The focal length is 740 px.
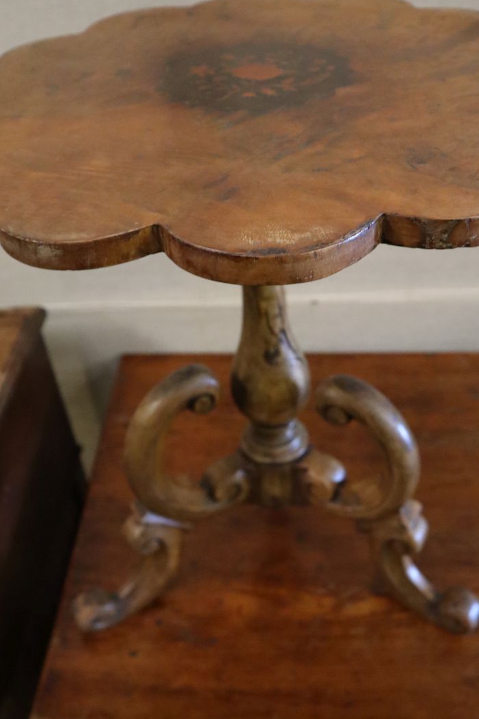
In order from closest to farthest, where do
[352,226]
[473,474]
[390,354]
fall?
[352,226] → [473,474] → [390,354]

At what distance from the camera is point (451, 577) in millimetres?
893

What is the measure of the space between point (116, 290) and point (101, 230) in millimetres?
706

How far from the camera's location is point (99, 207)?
1.67 ft

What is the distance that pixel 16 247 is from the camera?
499 mm

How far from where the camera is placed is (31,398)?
3.52 ft

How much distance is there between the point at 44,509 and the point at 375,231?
797 millimetres

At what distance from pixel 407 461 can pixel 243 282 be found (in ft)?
1.19

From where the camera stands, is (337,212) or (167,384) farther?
(167,384)

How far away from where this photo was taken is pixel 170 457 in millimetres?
1063

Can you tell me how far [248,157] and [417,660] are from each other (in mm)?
591

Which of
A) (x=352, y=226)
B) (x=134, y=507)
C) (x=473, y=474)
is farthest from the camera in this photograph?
(x=473, y=474)

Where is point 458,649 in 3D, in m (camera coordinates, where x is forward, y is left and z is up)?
(0.83, -0.24, -0.32)

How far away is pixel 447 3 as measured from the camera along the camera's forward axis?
90 cm

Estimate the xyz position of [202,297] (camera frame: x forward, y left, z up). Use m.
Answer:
(1.18, 0.06, 0.10)

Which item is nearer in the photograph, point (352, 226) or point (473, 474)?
point (352, 226)

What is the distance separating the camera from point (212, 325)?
1216 millimetres

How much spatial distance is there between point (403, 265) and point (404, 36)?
47 centimetres

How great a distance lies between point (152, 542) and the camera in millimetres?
846

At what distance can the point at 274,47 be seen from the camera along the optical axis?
69cm

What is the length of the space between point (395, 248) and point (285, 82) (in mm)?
527

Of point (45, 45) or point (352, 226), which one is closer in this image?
point (352, 226)

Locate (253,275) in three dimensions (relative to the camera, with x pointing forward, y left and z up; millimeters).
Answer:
(460, -9, 53)
